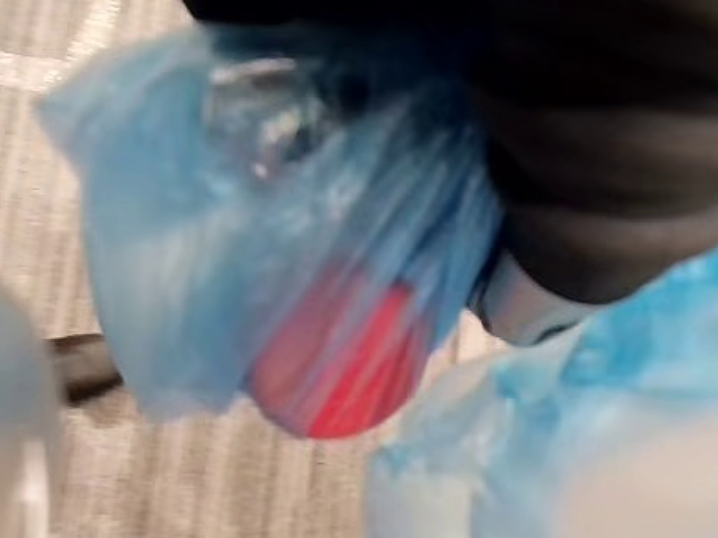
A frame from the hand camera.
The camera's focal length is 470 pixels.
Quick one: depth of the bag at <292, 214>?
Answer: 2.8 in
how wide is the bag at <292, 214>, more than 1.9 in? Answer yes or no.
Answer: yes
